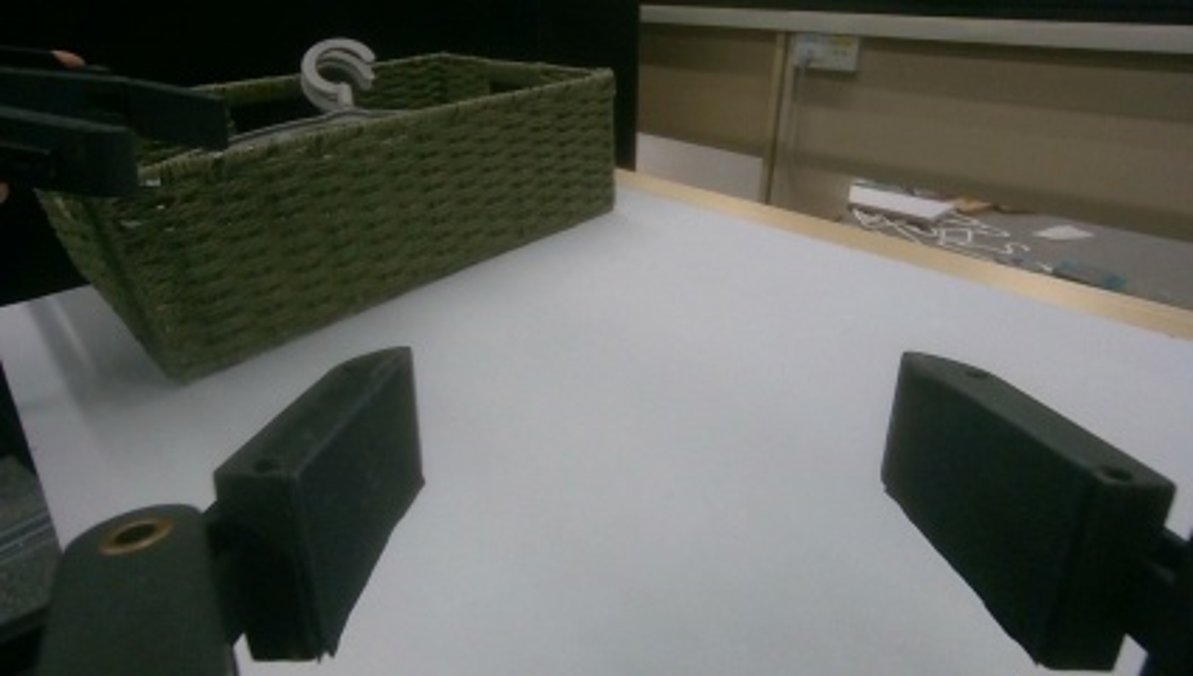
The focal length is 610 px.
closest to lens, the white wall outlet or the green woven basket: green woven basket
